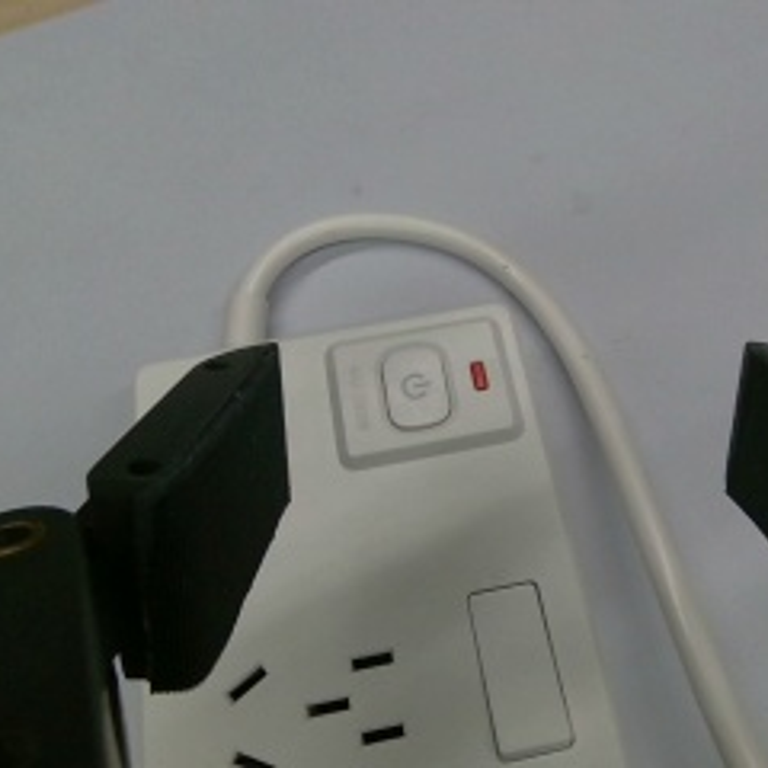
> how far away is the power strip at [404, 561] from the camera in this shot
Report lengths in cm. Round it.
About 14cm.
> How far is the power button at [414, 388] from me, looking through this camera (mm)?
About 148mm.
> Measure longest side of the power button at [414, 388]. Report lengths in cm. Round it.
About 2cm.
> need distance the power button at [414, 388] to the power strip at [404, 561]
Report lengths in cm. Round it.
About 4cm.
